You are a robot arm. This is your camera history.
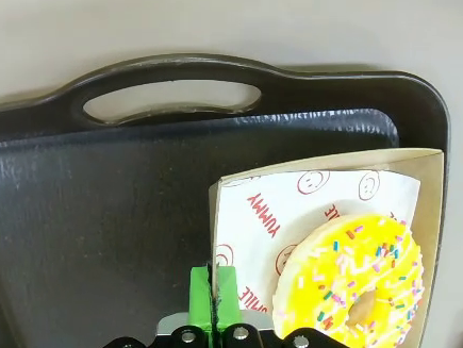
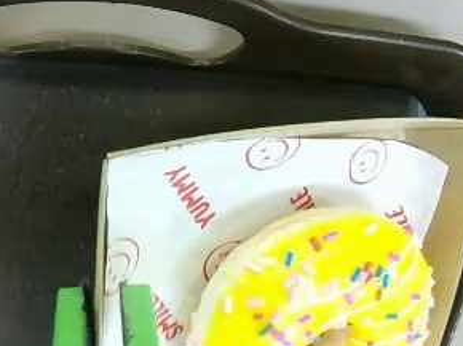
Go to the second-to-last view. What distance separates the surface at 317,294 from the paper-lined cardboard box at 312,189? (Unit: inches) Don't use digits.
two inches
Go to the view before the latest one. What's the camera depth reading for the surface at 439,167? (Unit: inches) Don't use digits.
seven inches
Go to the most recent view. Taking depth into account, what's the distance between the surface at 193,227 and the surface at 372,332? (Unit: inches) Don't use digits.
three inches
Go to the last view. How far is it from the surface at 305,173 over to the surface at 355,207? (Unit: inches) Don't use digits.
one inch
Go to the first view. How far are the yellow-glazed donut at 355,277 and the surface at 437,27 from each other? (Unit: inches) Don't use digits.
six inches
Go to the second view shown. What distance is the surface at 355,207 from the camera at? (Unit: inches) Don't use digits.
seven inches
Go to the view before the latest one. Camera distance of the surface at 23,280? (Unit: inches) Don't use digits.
eight inches
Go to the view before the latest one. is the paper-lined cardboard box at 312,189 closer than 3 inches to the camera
no
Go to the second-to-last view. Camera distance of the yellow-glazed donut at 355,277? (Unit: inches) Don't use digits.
six inches
